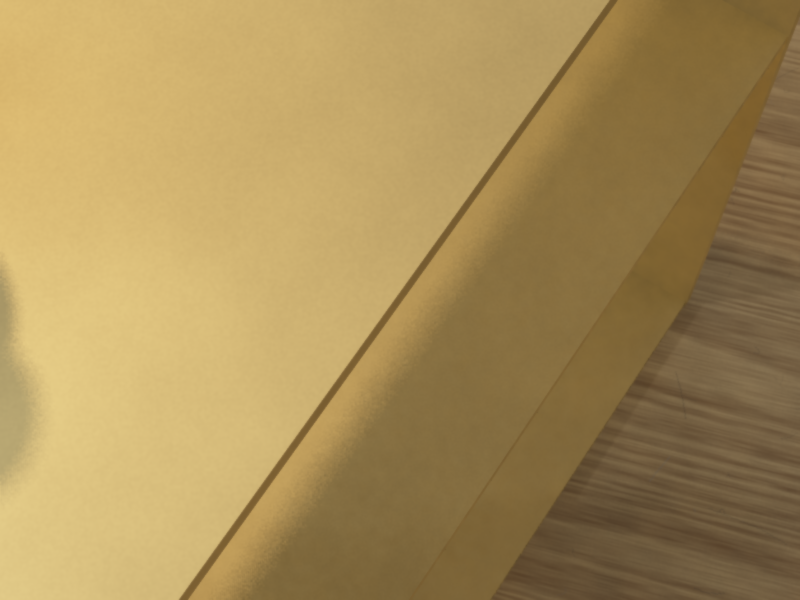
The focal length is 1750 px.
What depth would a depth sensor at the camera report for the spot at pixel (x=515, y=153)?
59.1 centimeters.

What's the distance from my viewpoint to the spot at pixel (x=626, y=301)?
84.4 centimeters.

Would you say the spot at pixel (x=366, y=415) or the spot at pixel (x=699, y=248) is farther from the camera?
The spot at pixel (x=699, y=248).

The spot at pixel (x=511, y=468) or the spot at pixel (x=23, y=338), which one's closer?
The spot at pixel (x=23, y=338).

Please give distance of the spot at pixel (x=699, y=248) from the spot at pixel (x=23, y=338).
52.8 centimeters.

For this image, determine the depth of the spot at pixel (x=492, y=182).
58.7 centimeters.

